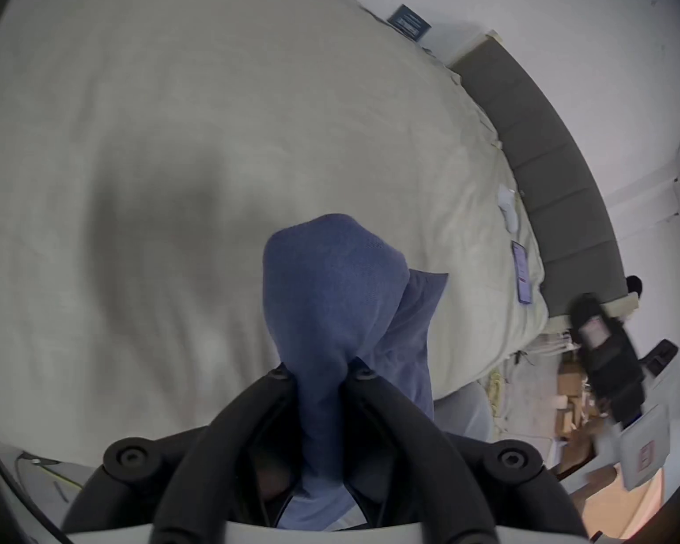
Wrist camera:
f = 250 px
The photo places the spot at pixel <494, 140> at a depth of 26.8 in.
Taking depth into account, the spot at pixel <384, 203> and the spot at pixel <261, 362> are 9.0 in apart.
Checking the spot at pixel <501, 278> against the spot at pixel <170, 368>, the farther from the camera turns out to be the spot at pixel <501, 278>.
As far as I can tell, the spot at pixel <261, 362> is 7.1 in from the camera.
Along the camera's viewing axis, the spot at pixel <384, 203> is 11.9 in out.
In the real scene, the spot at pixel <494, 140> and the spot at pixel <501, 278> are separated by 21.1 in, point to point.
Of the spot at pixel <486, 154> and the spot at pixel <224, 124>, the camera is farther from the spot at pixel <486, 154>.
